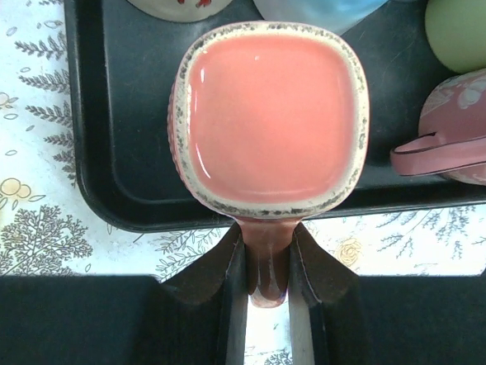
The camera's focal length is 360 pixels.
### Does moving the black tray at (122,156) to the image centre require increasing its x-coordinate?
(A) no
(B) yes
B

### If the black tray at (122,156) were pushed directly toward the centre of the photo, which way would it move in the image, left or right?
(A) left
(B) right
B

